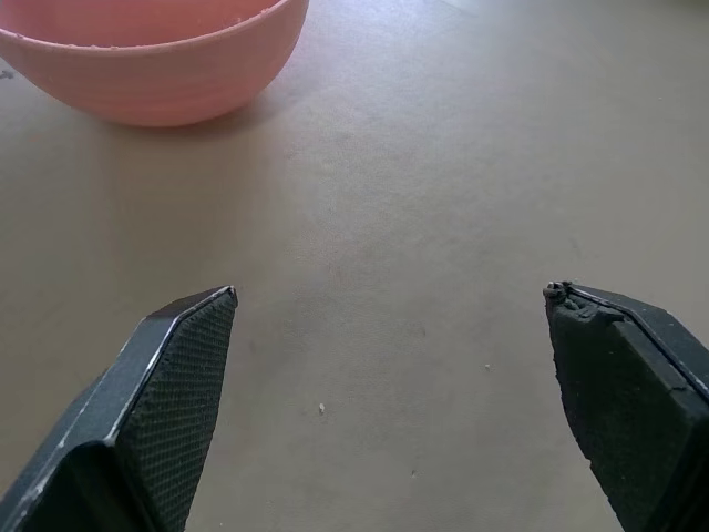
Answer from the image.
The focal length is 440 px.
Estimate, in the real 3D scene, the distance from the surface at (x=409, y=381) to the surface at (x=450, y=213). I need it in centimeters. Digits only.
7.3
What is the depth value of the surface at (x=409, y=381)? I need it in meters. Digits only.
0.143
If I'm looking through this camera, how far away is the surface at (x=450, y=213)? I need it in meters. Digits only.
0.180
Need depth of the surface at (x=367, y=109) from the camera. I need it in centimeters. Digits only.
20.4
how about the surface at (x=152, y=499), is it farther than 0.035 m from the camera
yes
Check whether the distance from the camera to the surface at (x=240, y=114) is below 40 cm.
yes
